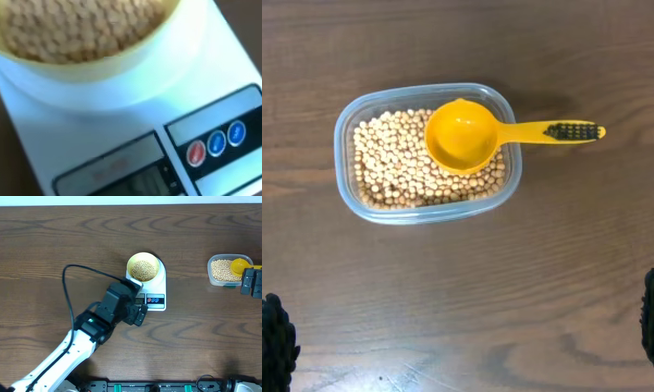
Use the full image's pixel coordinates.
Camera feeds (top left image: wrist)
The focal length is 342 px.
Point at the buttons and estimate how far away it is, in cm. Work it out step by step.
Position in the image: (217, 145)
Endpoints: (216, 130), (216, 156)
Size in the image = 156 - 130 = 26 px
Real size ≈ 1.6 cm
Depth = focal length × real size / size in the image = 342 × 1.6 / 26 = 21.0 cm
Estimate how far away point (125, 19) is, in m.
0.195
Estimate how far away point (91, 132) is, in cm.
20.0
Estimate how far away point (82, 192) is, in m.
0.194
